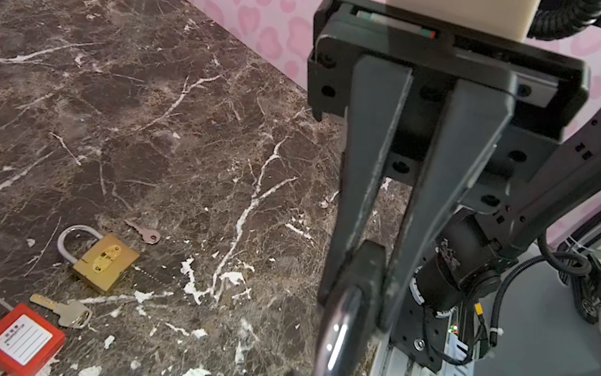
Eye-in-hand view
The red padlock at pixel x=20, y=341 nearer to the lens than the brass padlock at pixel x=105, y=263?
yes

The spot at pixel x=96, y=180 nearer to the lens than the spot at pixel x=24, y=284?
no

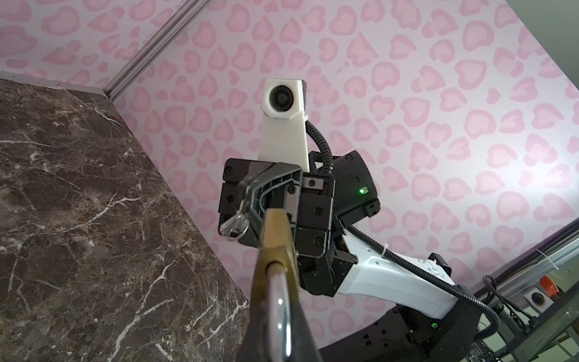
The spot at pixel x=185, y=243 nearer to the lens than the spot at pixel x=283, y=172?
no

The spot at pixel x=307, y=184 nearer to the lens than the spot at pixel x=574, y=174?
yes

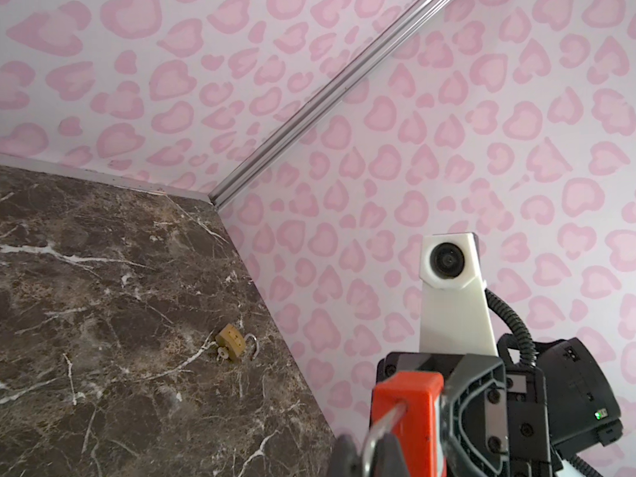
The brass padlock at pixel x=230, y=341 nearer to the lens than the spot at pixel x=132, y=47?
no

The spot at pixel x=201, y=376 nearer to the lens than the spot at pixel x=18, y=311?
no

